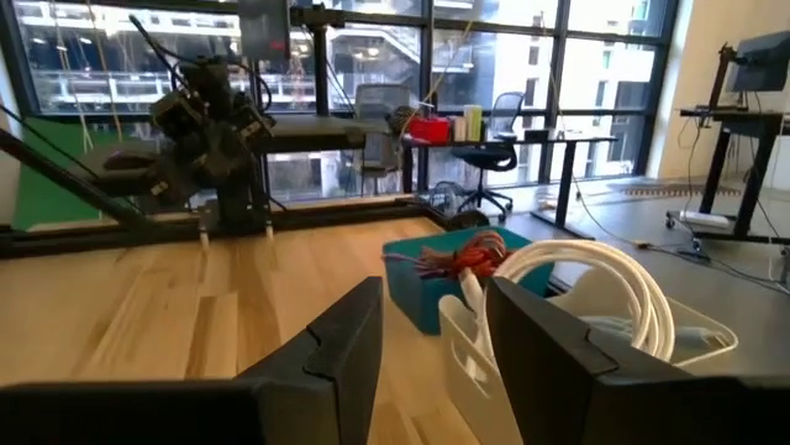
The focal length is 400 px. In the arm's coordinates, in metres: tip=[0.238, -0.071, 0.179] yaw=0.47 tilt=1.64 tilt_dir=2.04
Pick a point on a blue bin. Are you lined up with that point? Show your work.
Blue bin: at (415, 292)
Going straight down, the gripper lands: below the image
Gap right in the image ≈ 0.003 m
Gap up in the image ≈ 0.286 m
Image right, in the arm's axes = (cos(yaw), sin(yaw)) = (cos(0.47), sin(0.47)) = (0.892, 0.453)
Image up, in the arm's axes = (-sin(yaw), cos(yaw)) = (-0.453, 0.892)
Move = gap right × image right + gap up × image up = 0.003 × (0.892, 0.453) + 0.286 × (-0.453, 0.892) = (-0.127, 0.256) m
Goal = tip + move = (0.238, -0.071) + (-0.127, 0.256) = (0.111, 0.185) m
Length of the move = √((-0.127)² + 0.256²) = 0.286 m
Lined up (within 0.02 m)? 0.286 ≥ 0.02, so no
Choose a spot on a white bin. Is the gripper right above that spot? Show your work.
White bin: at (478, 396)
Going straight down, the gripper lands: below the image
Gap right in the image ≈ 0.043 m
Gap up in the image ≈ 0.138 m
Image right, in the arm's axes = (cos(yaw), sin(yaw)) = (cos(0.47), sin(0.47)) = (0.892, 0.453)
Image up, in the arm's axes = (-sin(yaw), cos(yaw)) = (-0.453, 0.892)
Move = gap right × image right + gap up × image up = 0.043 × (0.892, 0.453) + 0.138 × (-0.453, 0.892) = (-0.024, 0.143) m
Goal = tip + move = (0.238, -0.071) + (-0.024, 0.143) = (0.214, 0.072) m
Length of the move = √((-0.024)² + 0.143²) = 0.145 m
Lined up (within 0.02 m)? 0.145 ≥ 0.02, so no
